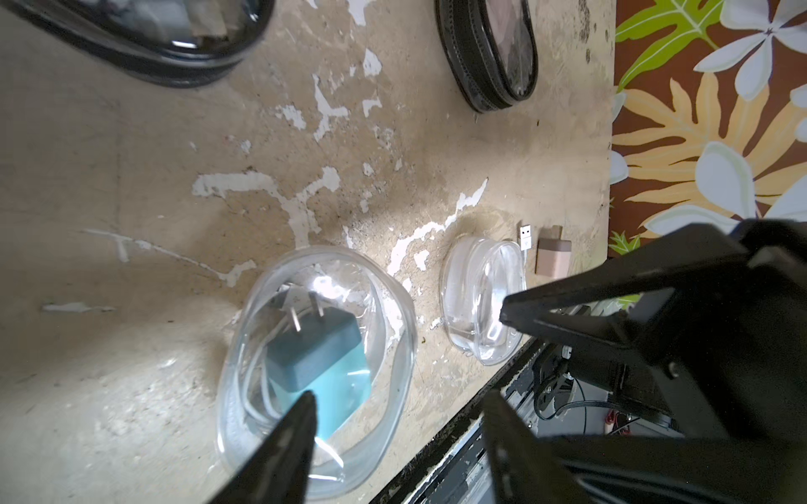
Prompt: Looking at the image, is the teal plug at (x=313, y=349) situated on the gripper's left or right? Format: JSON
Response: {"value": "left"}

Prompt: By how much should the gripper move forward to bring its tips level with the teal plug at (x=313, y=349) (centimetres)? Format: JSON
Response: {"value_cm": 3}

